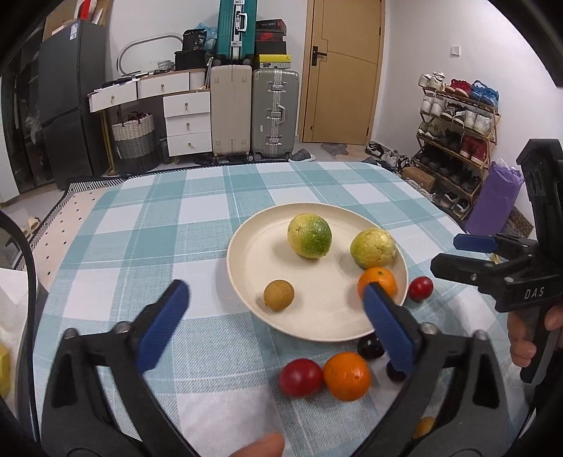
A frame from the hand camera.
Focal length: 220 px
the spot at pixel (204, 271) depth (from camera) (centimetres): 22.5
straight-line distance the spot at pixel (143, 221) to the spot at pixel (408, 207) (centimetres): 46.6
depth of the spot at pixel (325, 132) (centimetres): 217.4
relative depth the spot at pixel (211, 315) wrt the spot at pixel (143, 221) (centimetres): -10.3
